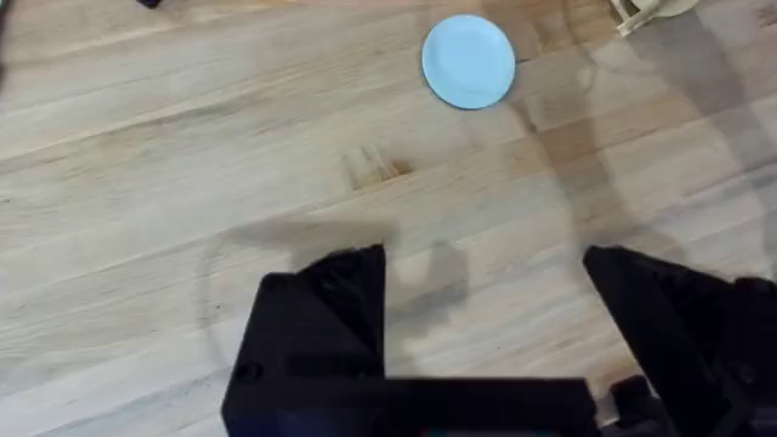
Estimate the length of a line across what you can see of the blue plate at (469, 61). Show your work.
Physical size ≈ 11.8 cm
Edges: (420, 62), (516, 62)
Size in pixels = 516 - 420 = 96 px
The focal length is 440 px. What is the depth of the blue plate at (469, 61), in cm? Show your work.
Distance = focal length * physical size / size in pixels = 440 * 11.8 / 96 = 54.1 cm
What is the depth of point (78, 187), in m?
0.459
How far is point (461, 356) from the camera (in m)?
0.507
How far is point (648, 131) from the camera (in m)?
0.566
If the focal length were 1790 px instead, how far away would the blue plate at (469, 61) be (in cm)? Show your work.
Distance = focal length * physical size / size in pixels = 1790 * 11.8 / 96 = 220.0 cm
